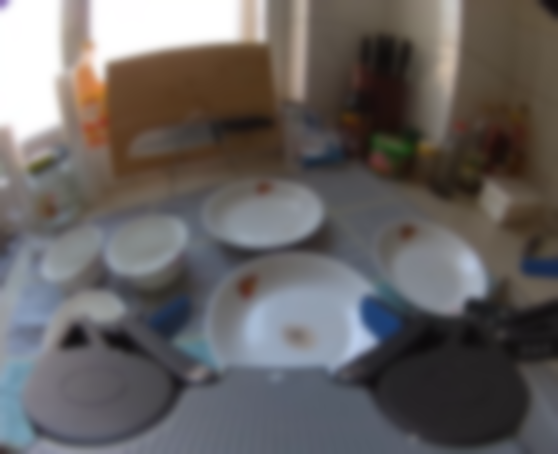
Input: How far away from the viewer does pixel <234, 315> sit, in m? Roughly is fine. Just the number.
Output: 0.26
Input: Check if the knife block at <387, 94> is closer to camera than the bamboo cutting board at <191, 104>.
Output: no
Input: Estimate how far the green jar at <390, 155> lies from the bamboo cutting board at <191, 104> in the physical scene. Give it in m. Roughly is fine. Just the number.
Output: 0.42
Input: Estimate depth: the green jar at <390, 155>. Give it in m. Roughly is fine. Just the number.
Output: 0.51
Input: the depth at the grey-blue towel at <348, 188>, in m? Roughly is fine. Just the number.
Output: 0.50
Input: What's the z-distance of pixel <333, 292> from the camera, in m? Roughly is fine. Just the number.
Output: 0.29
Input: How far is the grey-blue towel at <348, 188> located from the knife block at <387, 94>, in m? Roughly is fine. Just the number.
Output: 0.28
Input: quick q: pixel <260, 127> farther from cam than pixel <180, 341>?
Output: yes
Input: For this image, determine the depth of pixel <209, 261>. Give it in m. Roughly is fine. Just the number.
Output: 0.34
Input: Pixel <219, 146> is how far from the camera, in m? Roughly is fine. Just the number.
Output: 0.48
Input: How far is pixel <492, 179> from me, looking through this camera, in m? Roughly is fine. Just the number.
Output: 0.43
